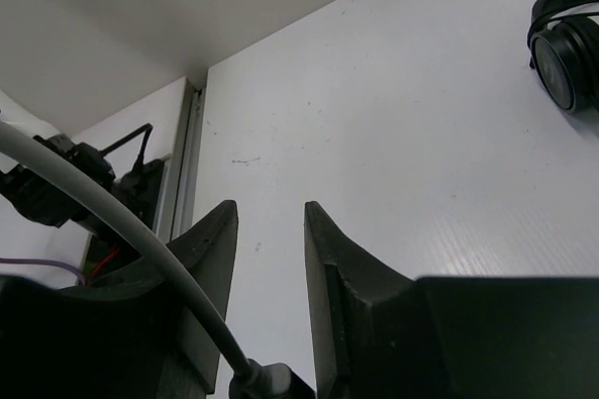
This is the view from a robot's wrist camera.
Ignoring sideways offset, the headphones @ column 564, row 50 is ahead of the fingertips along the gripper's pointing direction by 158 millimetres.
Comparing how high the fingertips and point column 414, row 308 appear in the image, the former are higher.
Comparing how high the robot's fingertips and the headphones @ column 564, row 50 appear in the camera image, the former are lower.
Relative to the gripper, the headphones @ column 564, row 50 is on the right.
